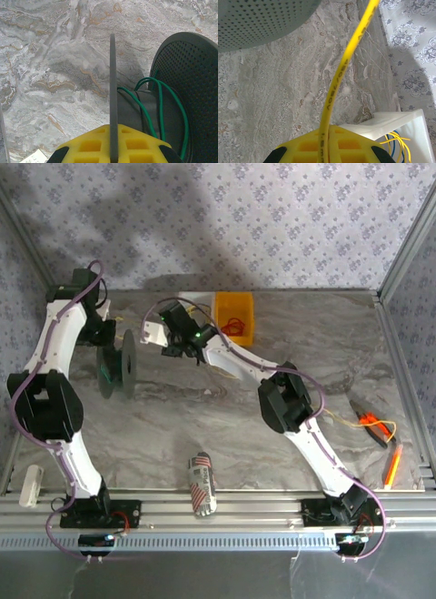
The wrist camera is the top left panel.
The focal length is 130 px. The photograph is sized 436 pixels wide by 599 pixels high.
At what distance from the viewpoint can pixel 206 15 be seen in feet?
0.699

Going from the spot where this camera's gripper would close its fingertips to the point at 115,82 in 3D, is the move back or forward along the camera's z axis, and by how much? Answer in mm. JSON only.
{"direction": "back", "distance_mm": 23}

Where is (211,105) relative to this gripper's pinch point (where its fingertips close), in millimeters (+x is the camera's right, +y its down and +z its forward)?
(76, -16, 9)

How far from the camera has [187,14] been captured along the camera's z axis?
0.705 ft

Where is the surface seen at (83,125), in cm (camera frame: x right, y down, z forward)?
(-5.6, 8.9, 27.0)

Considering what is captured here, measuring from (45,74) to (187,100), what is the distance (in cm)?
23.7

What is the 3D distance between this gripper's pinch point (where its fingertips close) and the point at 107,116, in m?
0.172

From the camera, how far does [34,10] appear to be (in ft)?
0.756

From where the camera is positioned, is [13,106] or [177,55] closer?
[177,55]

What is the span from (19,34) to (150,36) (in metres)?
0.234

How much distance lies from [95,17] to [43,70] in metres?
0.137

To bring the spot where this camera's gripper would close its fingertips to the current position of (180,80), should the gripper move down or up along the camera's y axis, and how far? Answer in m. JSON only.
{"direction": "up", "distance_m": 0.036}

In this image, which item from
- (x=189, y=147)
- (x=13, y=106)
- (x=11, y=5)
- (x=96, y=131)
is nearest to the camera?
(x=96, y=131)

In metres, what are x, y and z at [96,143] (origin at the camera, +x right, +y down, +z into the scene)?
(-0.008, 0.033, 0.071)

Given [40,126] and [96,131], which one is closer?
[96,131]

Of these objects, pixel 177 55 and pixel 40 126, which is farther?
pixel 40 126

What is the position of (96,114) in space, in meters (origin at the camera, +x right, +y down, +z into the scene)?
(-0.027, 0.065, 0.263)

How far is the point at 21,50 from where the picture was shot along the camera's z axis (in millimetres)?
247

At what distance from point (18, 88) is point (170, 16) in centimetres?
31.2

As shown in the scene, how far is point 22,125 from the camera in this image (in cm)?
28.1

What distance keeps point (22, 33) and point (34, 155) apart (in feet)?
0.819

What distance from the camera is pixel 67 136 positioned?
0.278 metres

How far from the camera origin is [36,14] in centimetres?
23.2

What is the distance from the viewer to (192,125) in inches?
4.97

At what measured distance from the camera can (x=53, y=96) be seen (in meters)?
0.262

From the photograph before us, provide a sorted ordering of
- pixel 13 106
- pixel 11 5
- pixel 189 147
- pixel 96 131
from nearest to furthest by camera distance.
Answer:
pixel 96 131 < pixel 189 147 < pixel 11 5 < pixel 13 106

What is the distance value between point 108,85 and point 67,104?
3.54 inches
